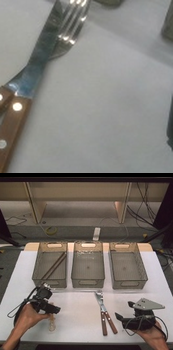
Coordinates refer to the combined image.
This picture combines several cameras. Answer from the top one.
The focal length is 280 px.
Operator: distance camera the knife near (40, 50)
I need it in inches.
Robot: about 8.6 inches
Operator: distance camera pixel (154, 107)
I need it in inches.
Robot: about 8.1 inches
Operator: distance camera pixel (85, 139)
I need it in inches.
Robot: about 7.4 inches
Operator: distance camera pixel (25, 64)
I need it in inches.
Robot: about 8.6 inches
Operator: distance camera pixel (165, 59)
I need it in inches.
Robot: about 9.1 inches
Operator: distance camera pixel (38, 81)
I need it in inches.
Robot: about 7.9 inches
